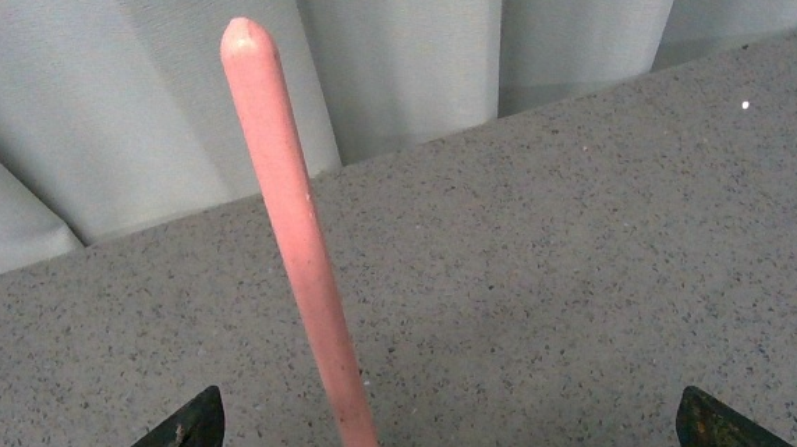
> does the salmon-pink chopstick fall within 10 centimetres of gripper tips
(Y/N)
Y
